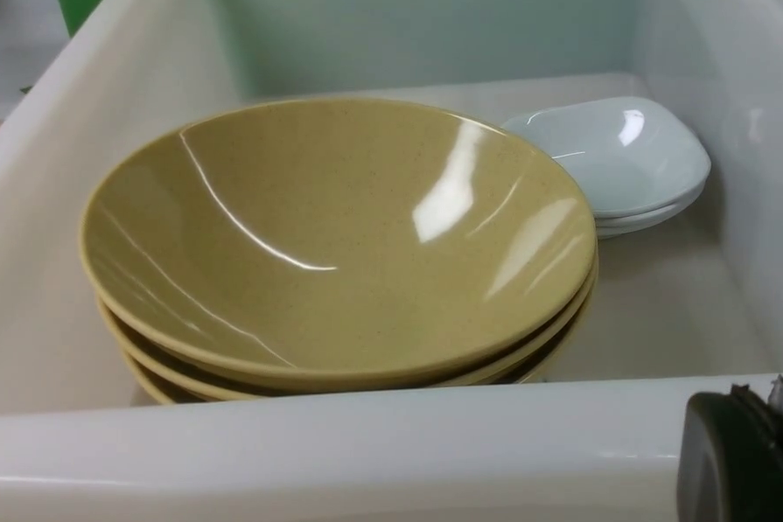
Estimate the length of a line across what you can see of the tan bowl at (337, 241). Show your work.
Real span ≈ 21.2 cm
Edges: (80, 244), (594, 244)
Apparent span = 594 − 80 = 514 px
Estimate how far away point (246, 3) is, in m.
0.643
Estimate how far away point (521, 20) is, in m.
0.652
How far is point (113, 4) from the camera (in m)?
0.493
